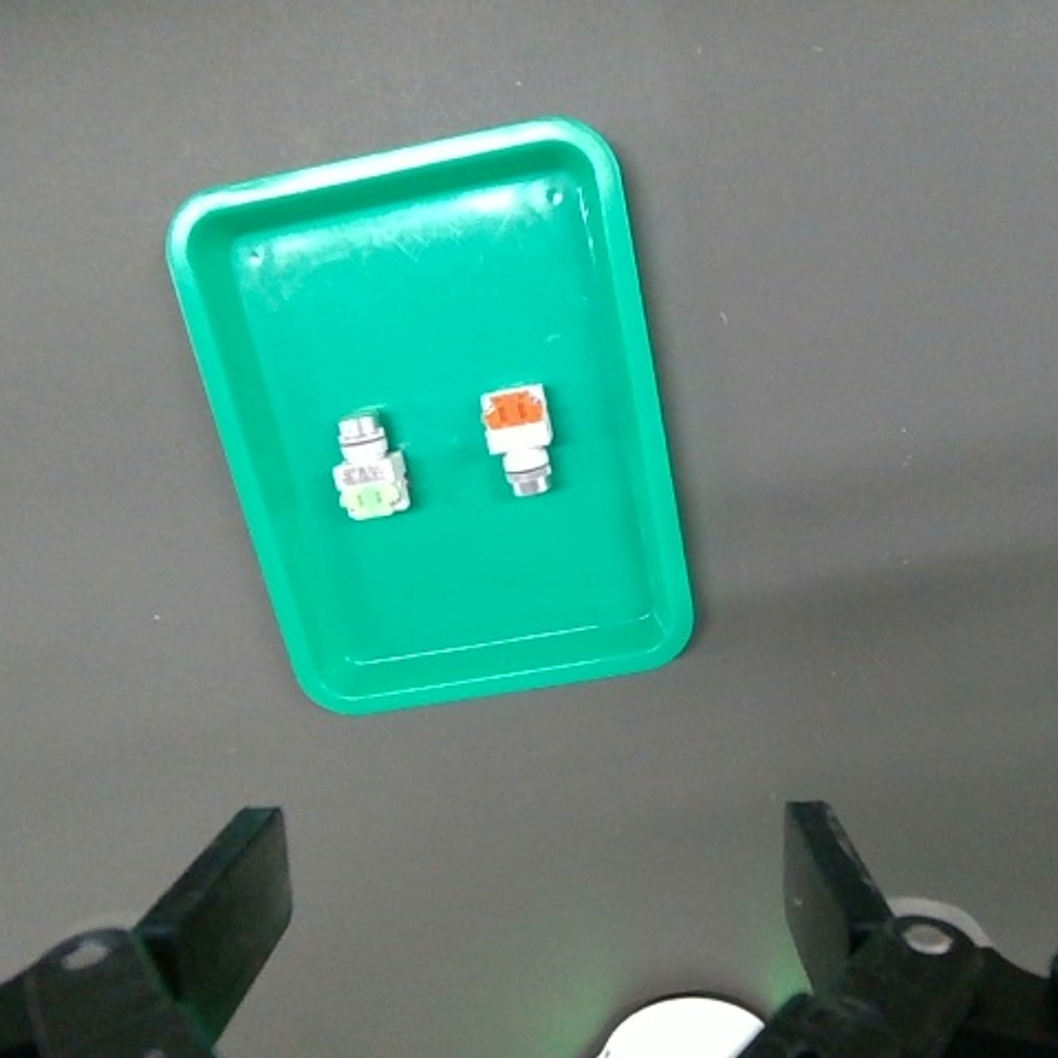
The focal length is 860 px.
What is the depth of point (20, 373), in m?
0.54
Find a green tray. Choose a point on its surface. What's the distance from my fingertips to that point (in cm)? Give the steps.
Where the fingertips would meet: at (539, 861), depth ≈ 16.4 cm
Green tray: at (413, 281), depth ≈ 51.4 cm
Forward = object depth − fingertip depth = 51.4 − 16.4 = 35.0 cm
Right of the fingertips ≈ -9.8 cm
Down from the fingertips ≈ -21.7 cm
Distance = √(forward² + right² + down²) = √(35.0² + (-9.8)² + (-21.7)²) = 42.3 cm
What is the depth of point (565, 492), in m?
0.55
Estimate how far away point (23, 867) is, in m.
0.65
